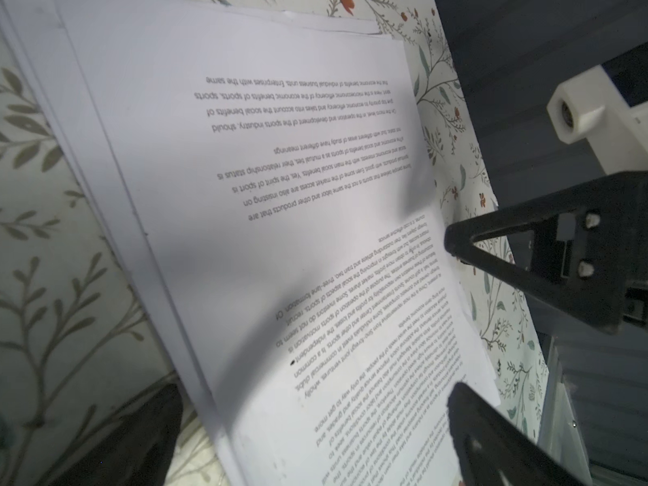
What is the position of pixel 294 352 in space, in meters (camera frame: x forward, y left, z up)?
(0.129, 0.014, -0.049)

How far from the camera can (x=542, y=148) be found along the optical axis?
35.2cm

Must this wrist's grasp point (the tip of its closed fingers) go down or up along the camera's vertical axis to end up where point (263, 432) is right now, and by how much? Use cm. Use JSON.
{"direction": "down", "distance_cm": 2.5}

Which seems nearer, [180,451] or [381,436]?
[180,451]

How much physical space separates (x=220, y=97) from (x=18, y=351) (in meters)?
0.107

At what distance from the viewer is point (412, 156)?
0.220 metres

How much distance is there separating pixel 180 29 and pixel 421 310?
0.665ft

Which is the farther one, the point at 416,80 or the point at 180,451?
the point at 416,80

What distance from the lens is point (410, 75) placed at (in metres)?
0.237

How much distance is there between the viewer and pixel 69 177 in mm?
82

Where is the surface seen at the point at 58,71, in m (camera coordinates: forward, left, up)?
(0.083, 0.084, 0.051)

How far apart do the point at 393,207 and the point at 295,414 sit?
134 mm

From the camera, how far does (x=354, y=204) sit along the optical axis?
167 mm

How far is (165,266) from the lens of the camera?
0.318 ft

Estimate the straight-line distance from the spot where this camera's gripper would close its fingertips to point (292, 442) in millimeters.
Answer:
46

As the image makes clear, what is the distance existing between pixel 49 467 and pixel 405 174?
8.77 inches

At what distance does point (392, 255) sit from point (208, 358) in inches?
4.99

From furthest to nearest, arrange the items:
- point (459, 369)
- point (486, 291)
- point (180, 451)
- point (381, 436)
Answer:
1. point (486, 291)
2. point (459, 369)
3. point (381, 436)
4. point (180, 451)

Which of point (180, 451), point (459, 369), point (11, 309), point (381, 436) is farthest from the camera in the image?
point (459, 369)

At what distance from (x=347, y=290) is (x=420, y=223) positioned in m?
0.093

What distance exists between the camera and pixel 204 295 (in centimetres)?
10.5

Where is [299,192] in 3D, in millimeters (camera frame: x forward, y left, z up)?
(141, 13, 24)

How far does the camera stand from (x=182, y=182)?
10.4cm

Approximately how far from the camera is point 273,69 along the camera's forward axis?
13.9 cm

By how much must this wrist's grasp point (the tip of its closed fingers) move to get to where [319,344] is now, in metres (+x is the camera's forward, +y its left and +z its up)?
(0.045, -0.002, 0.003)

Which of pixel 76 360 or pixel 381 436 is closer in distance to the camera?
pixel 76 360

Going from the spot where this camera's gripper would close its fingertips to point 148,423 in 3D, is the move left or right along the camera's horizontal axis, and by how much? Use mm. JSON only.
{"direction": "left", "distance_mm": 45}
